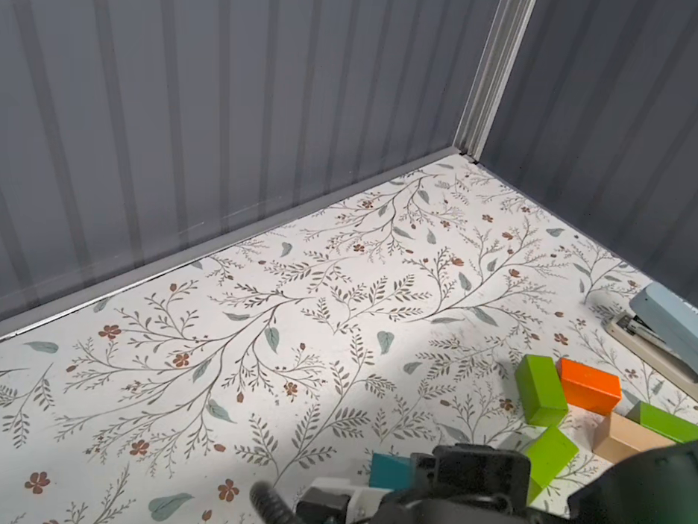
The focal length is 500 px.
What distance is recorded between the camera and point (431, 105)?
2.676ft

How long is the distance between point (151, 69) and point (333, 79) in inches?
9.33

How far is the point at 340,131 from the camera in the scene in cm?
69.4

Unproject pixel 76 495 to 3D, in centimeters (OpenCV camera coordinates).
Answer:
(-20.6, 16.5, 35.7)

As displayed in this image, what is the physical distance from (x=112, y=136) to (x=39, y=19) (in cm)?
10.6

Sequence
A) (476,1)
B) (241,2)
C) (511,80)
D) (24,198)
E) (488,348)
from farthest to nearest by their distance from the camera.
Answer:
1. (511,80)
2. (476,1)
3. (488,348)
4. (241,2)
5. (24,198)

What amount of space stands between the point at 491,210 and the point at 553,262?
0.12m

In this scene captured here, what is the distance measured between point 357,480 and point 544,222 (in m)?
0.49

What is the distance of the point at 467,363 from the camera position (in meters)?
0.53

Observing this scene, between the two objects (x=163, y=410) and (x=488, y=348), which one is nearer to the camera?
(x=163, y=410)

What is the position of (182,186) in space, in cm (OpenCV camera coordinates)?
(-18.5, -7.6, 55.7)

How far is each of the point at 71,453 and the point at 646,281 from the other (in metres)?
0.70

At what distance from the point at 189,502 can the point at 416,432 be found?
0.20 meters

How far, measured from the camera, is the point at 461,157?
85.5 cm

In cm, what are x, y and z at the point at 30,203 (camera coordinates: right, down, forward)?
(-28.8, -4.8, 45.0)

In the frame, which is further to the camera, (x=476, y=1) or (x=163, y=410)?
(x=476, y=1)

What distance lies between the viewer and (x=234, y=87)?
0.54m

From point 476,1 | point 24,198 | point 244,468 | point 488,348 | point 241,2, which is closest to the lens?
point 244,468

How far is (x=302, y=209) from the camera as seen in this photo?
67.1cm

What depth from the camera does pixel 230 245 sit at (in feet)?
1.95

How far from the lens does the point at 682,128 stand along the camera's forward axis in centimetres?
68.2

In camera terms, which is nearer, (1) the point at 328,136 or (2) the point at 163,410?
(2) the point at 163,410

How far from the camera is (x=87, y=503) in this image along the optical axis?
1.161 ft
